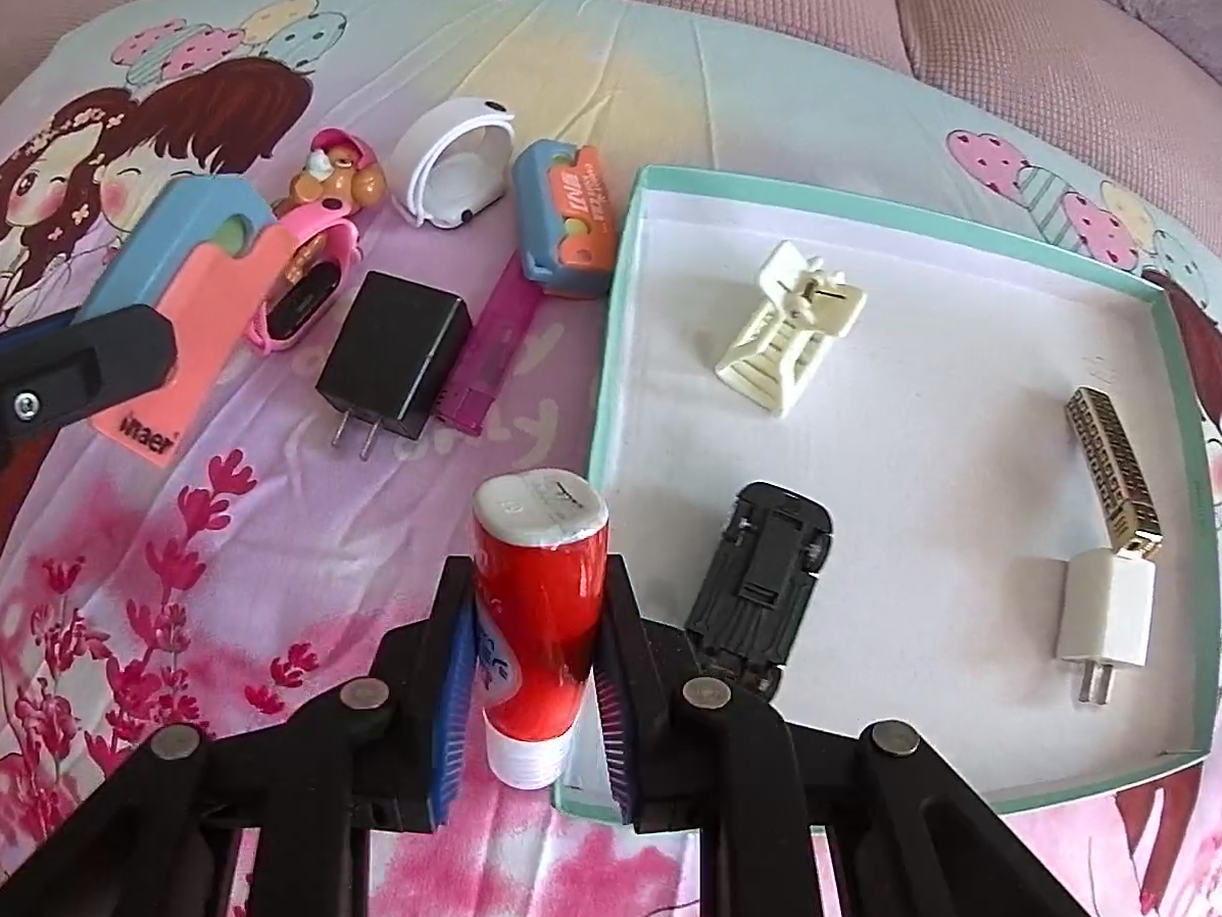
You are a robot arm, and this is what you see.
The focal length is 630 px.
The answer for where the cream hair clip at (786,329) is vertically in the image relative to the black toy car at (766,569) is up.
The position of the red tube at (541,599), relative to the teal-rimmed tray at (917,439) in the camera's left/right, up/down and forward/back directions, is 147 mm left, 18 mm down and 112 mm back.
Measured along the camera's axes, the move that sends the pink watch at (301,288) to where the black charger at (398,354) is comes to 51 mm right, 32 mm down and 34 mm back.
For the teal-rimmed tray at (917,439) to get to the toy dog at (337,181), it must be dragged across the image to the left.
